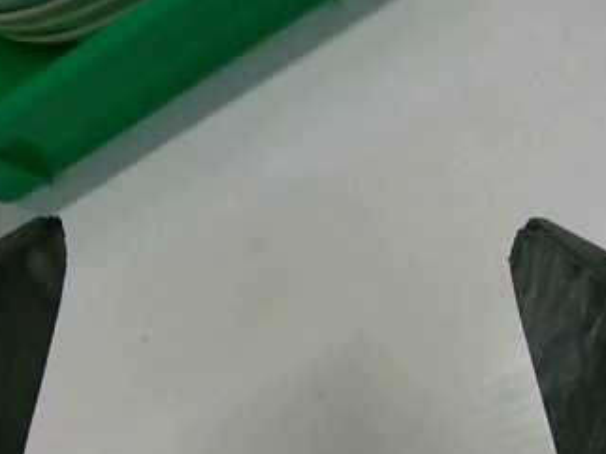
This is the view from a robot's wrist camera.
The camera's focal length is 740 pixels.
(1) For alignment with the green plastic bin at (157, 72), what lateral step should the arm take? No need to be exact. Reply in plain English.
Solution: 52 mm to the left, approximately.
(2) Determine the axial distance between the fingertips and the green plastic bin at (157, 72). No need to be exact. Reply in plain English.
Solution: 125 mm from the fingertips.
